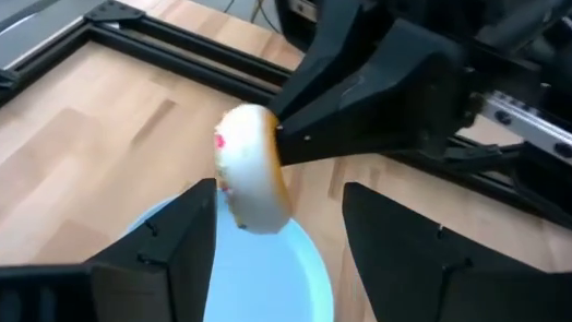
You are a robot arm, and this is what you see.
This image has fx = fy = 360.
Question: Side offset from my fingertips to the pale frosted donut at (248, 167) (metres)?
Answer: 0.012 metres left.

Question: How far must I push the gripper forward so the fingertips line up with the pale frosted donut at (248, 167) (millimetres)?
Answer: Roughly 6 millimetres.

